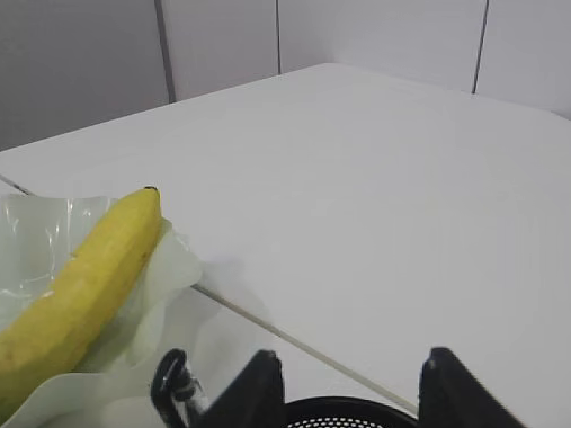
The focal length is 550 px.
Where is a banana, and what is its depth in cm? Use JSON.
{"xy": [45, 342], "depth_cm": 30.3}
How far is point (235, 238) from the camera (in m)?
0.475
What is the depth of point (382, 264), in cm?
45.0
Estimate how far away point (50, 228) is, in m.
0.395
